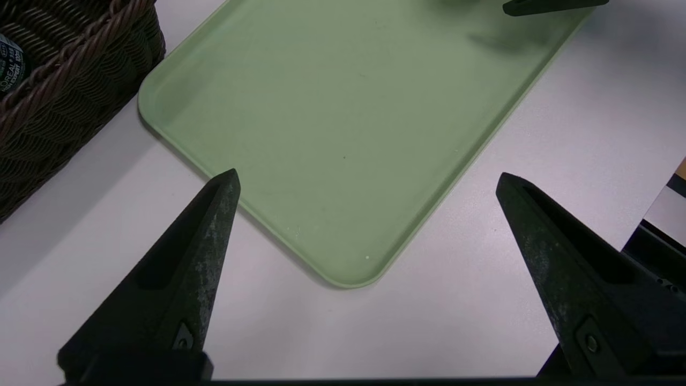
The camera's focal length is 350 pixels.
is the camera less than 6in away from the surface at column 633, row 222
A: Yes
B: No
B

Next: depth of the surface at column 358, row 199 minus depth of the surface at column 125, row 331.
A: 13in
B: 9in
B

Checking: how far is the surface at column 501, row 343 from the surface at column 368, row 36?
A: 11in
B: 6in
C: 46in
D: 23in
A

